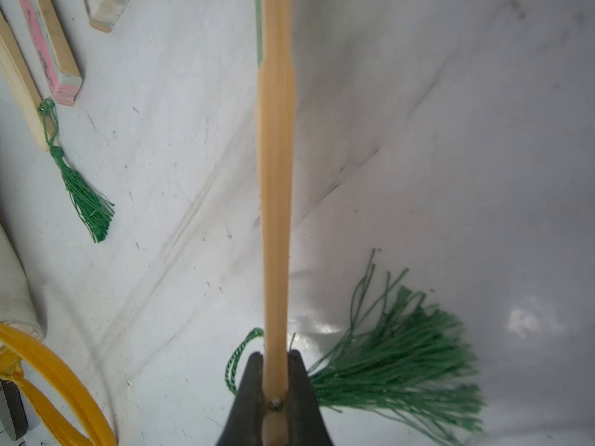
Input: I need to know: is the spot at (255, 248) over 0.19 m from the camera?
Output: No.
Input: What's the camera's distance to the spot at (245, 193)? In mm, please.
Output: 111 mm, roughly.
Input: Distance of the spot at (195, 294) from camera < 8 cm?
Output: No.
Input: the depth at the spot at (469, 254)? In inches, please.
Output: About 3.1 in from the camera.
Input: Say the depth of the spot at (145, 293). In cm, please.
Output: The spot at (145, 293) sits about 16.4 cm away.
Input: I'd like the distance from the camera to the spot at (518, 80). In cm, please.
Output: Depth: 6.8 cm.
